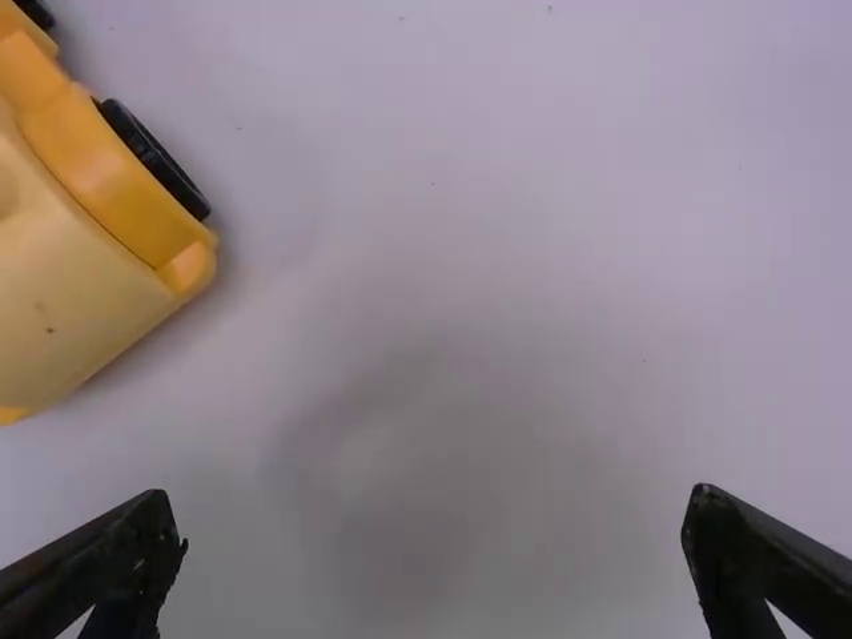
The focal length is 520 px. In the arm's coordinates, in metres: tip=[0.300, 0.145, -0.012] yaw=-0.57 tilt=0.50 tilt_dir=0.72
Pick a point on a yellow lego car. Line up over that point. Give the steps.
Yellow lego car: pixel (108, 246)
Going straight down, the gripper lands at: (413, 477)
Offset right in the picture ≈ -0.052 m
Offset up in the picture ≈ 0.048 m
Picture right, in the arm's axes = (cos(yaw), sin(yaw)) = (cos(-0.57), sin(-0.57)) = (0.842, -0.540)
Picture up, in the arm's axes = (-sin(yaw), cos(yaw)) = (0.540, 0.842)
Move = offset right × picture right + offset up × picture up = -0.052 × (0.842, -0.540) + 0.048 × (0.540, 0.842) = (-0.018, 0.068) m
New position = tip + move = (0.300, 0.145) + (-0.018, 0.068) = (0.282, 0.213) m
Length of the move = √((-0.018)² + 0.068²) = 0.070 m
Lined up before moving (within 0.02 m)? 0.070 ≥ 0.02, so no
